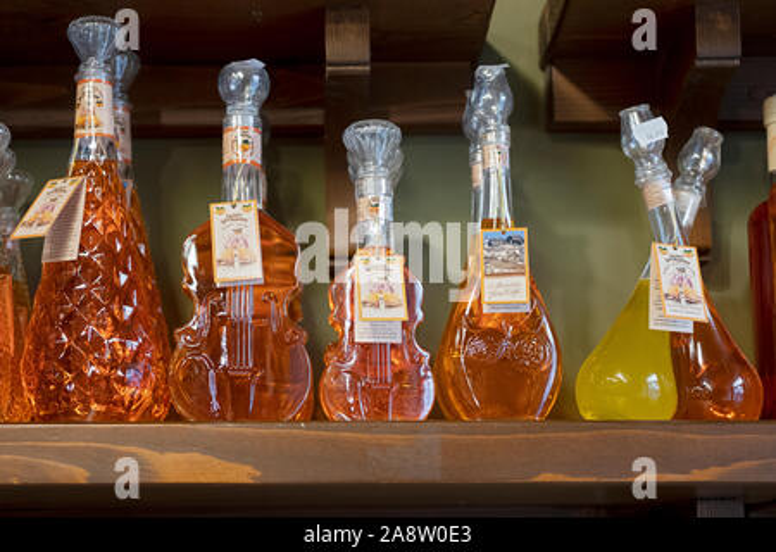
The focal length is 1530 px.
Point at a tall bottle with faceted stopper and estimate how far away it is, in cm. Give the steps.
Position in the image: (99, 283)
Opposite edges: (95, 18), (95, 418)
Size in the image = 418 - 18 = 400 px
True size ~ 33.8 cm
Distance from the camera = focal length * true size / size in the image = 1530 * 33.8 / 400 = 129.3 cm
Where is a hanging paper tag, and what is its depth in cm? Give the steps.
Position in the image: (380, 299)
Opposite edges: (380, 256), (380, 342)
Size in the image = 342 - 256 = 86 px
True size ~ 7.2 cm
Distance from the camera = focal length * true size / size in the image = 1530 * 7.2 / 86 = 128.1 cm
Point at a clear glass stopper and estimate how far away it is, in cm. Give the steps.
Position in the image: (244, 85)
Opposite edges: (237, 109), (252, 59)
Size in the image = sqrt((252 - 237)**2 + (109 - 59)**2) = 52 px
True size ~ 4.6 cm
Distance from the camera = focal length * true size / size in the image = 1530 * 4.6 / 52 = 135.3 cm
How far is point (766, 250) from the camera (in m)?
1.40
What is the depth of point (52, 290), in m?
1.30
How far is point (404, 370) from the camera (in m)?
1.29
